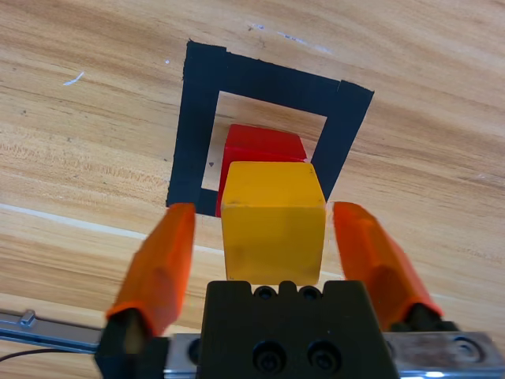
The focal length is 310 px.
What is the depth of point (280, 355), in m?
0.066
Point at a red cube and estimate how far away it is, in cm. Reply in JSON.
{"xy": [251, 144], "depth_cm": 15.4}
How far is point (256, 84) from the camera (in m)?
0.167
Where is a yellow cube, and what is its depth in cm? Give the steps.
Pixel: (274, 204)
Opposite edges: (222, 223), (324, 223)
Size in the image = 324 - 222 = 102 px
Physical size ≈ 3.7 cm
Depth = focal length · physical size / size in the image = 310 · 3.7 / 102 = 11.2 cm
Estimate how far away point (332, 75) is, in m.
0.164
